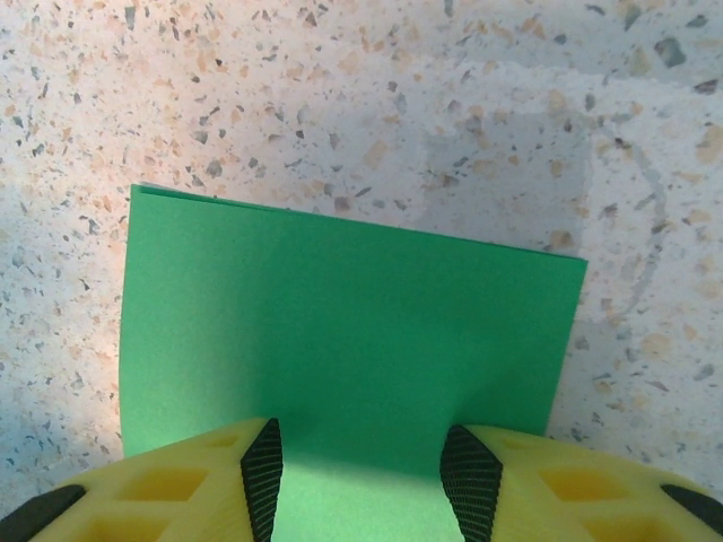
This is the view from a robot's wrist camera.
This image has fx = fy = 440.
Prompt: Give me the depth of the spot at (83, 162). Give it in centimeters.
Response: Estimated at 10.2 centimeters.

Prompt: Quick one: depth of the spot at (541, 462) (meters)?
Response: Roughly 0.069 meters from the viewpoint.

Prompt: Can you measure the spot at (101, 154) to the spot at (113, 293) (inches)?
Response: Estimated: 1.3 inches.

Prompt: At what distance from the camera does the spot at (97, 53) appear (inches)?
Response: Somewhere near 3.8 inches.

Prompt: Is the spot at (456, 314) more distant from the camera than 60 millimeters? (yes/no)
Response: Yes

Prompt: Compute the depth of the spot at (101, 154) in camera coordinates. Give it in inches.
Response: It's about 3.9 inches away.

